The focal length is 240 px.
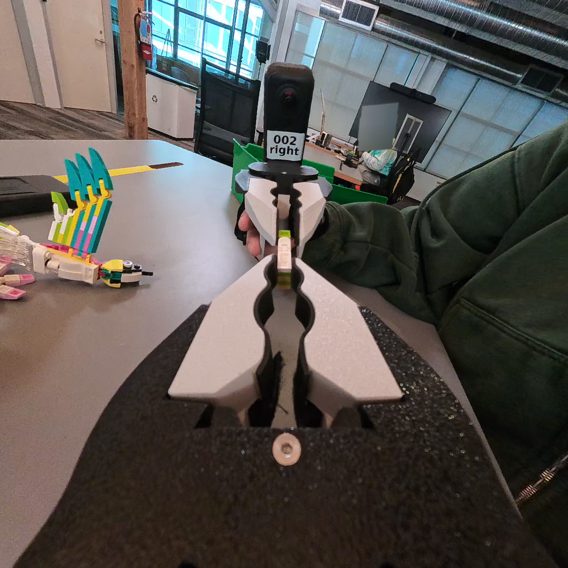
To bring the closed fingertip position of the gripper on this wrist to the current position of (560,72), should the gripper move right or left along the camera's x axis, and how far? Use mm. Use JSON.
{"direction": "right", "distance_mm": 4727}

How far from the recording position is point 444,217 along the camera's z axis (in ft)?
1.079

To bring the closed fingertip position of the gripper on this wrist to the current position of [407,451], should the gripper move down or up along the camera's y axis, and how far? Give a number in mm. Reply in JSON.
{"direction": "down", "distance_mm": 50}

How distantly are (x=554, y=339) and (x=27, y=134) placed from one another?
3.658 m

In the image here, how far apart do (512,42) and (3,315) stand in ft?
20.290

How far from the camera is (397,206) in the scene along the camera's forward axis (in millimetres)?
4937

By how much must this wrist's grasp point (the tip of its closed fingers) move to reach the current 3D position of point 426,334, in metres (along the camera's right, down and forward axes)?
(0.192, 0.083, 0.170)

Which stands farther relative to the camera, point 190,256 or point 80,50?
point 80,50

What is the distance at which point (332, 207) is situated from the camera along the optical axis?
0.342m

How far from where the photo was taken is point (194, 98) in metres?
3.843

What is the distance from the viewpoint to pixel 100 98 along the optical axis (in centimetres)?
381.2

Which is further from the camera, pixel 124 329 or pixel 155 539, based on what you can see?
pixel 124 329

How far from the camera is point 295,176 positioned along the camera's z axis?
0.760ft

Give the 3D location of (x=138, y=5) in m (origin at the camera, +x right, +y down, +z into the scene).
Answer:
(-1.487, -2.852, 2.438)

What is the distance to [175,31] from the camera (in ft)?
14.393

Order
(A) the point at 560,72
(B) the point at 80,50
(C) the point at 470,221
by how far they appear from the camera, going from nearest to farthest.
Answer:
(C) the point at 470,221 < (B) the point at 80,50 < (A) the point at 560,72

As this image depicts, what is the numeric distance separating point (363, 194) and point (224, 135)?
1999 mm

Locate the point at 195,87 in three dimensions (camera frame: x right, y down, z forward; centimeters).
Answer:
(-139.5, -310.1, 376.5)

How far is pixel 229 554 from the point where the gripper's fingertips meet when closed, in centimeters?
12.9

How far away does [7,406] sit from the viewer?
0.134 meters

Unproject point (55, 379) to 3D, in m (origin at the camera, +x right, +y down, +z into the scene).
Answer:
(-0.145, 0.060, 0.151)

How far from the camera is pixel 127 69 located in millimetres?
2682

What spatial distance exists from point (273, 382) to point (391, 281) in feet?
0.849

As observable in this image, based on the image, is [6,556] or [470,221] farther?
[470,221]

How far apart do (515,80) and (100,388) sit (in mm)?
7110

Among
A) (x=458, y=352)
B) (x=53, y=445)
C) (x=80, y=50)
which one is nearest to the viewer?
(x=53, y=445)

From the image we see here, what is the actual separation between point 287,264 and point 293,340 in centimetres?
12.6
